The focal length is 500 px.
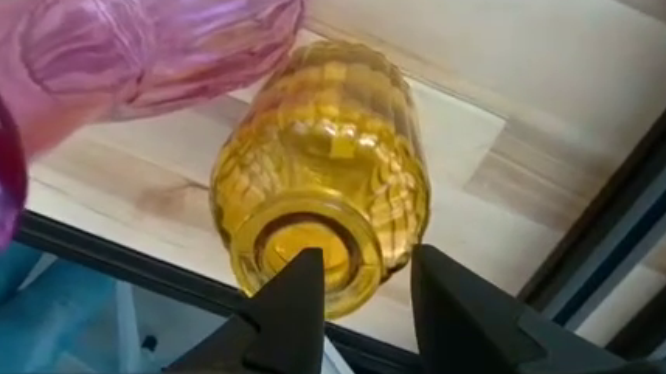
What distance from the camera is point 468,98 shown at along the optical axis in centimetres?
19.5

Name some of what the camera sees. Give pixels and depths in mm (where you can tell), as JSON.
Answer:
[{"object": "yellow vase", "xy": [319, 197], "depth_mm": 114}, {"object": "pink vase", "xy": [138, 10]}]

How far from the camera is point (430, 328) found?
8.9 centimetres

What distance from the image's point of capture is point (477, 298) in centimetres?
7.9

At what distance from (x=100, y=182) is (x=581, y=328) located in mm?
236

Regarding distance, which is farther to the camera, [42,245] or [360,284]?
[42,245]

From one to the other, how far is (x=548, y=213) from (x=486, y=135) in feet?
0.154

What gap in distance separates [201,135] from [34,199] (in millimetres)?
94

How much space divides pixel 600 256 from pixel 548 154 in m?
0.046

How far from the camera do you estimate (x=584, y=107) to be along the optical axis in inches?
7.62

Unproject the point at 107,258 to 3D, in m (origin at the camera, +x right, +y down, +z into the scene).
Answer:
(-0.112, 0.035, 0.247)

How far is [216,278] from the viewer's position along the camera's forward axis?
9.88 inches

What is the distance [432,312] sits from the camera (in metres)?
0.087

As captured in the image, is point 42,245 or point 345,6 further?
point 42,245

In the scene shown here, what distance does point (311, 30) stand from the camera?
0.186 meters

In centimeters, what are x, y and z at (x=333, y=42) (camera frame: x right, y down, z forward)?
(0.0, -5.4, 18.7)

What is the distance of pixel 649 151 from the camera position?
0.193m

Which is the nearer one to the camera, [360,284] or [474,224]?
[360,284]
